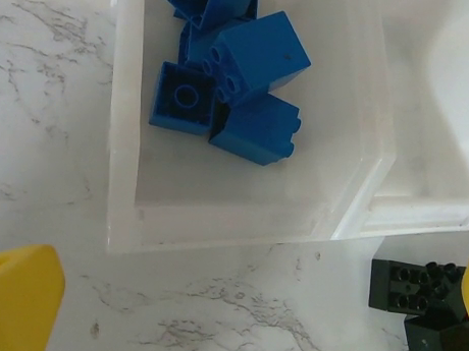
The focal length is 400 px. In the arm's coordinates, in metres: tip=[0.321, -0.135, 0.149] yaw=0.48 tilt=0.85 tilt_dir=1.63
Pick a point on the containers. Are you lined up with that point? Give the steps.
Containers: pixel (240, 226)
Going straight down, the gripper lands at: (156, 252)
Gap right in the image ≈ 0.033 m
Gap up in the image ≈ 0.014 m
Image right, in the arm's axes = (cos(yaw), sin(yaw)) = (cos(0.48), sin(0.48)) = (0.887, 0.462)
Image up, in the arm's axes = (-sin(yaw), cos(yaw)) = (-0.462, 0.887)
Move = gap right * image right + gap up * image up = 0.033 * (0.887, 0.462) + 0.014 * (-0.462, 0.887) = (0.023, 0.028) m
Goal = tip + move = (0.321, -0.135) + (0.023, 0.028) = (0.344, -0.107) m
Length of the move = sqrt(0.023^2 + 0.028^2) = 0.036 m
Lined up (within 0.02 m)? 0.036 >= 0.02, so no
